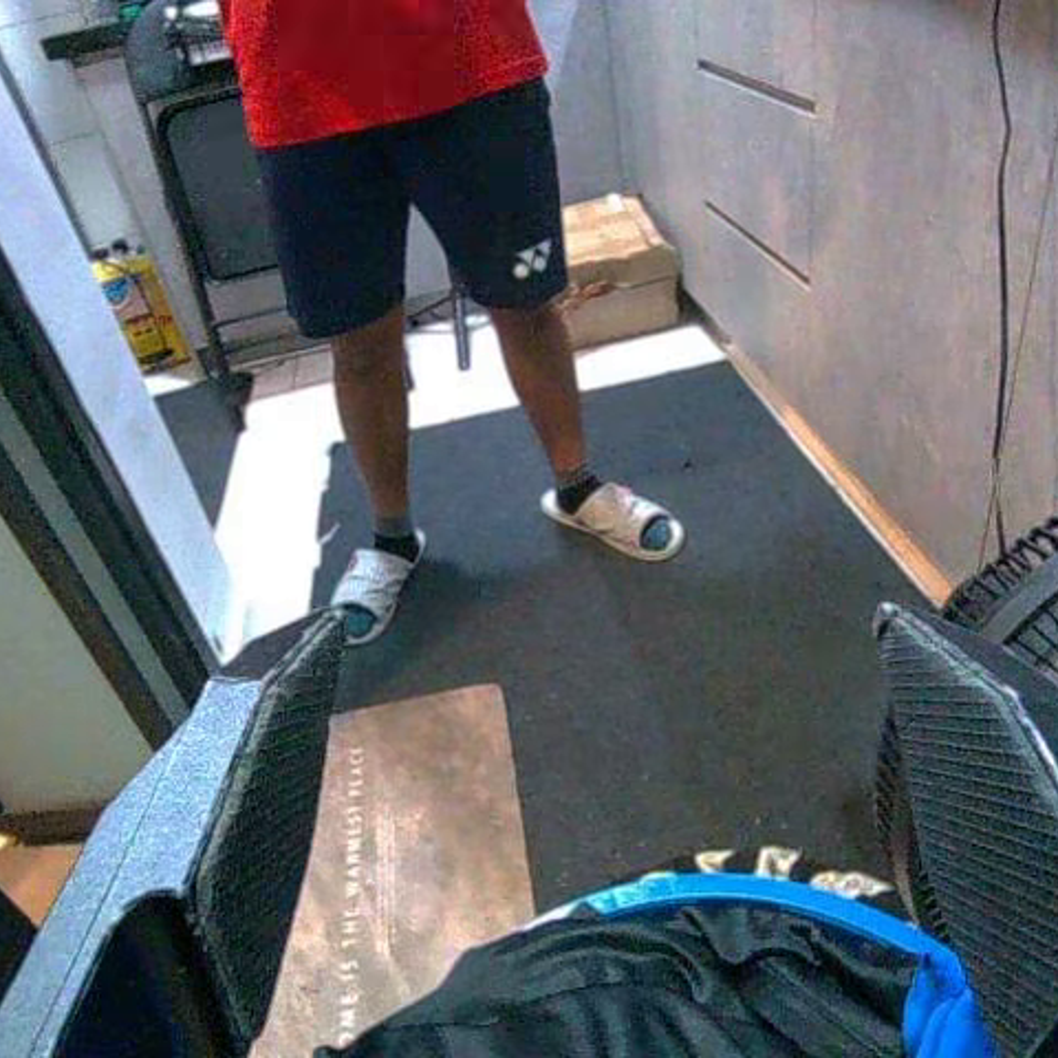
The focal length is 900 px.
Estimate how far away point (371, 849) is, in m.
1.012
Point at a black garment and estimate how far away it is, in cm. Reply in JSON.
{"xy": [477, 164], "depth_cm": 100.2}
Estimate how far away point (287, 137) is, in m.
0.981
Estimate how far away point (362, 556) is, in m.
1.342
